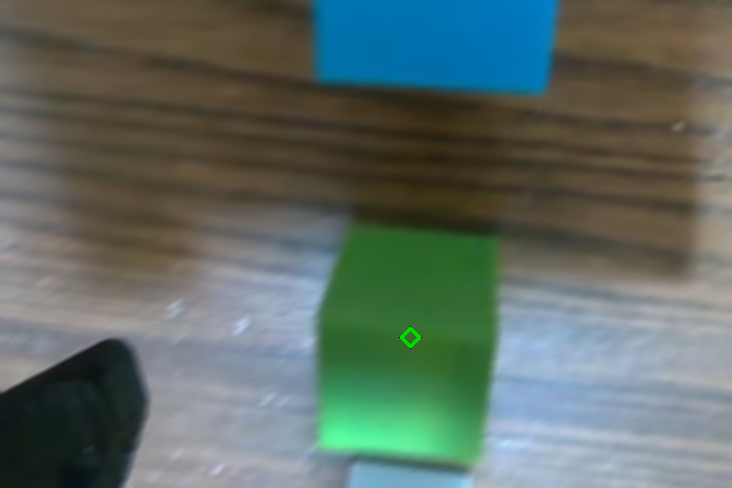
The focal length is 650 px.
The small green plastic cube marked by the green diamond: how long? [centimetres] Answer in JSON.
{"answer_cm": 3.8}
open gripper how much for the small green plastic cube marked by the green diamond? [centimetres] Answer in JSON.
{"answer_cm": 2.5}
